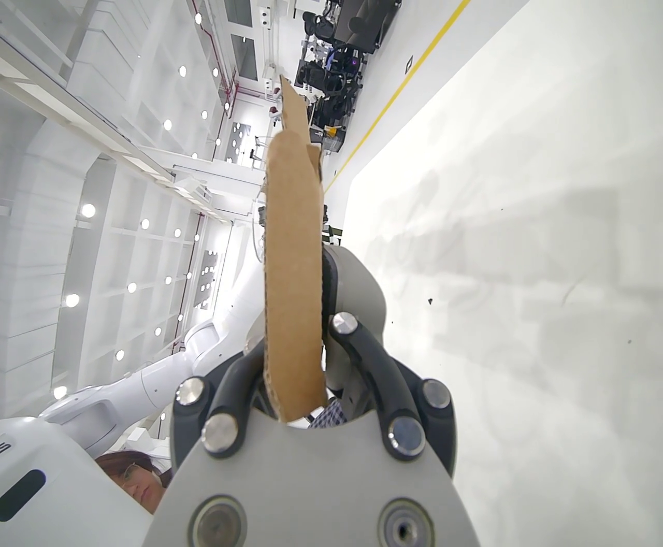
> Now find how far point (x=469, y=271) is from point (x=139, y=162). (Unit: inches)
Roughly 204.5 in in a straight line.
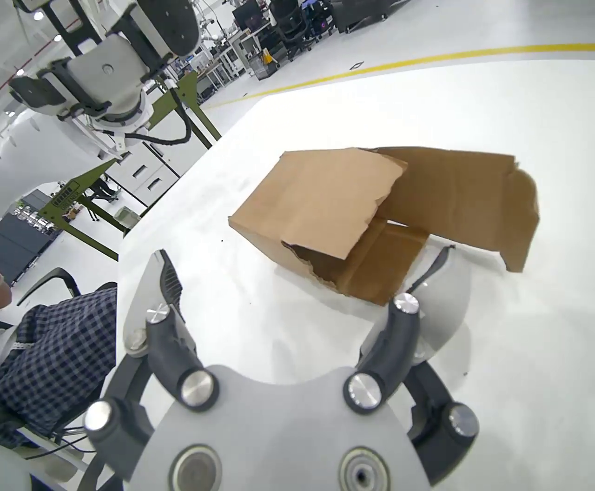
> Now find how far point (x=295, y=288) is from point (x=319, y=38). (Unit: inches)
Roughly 161.6 in in a straight line.
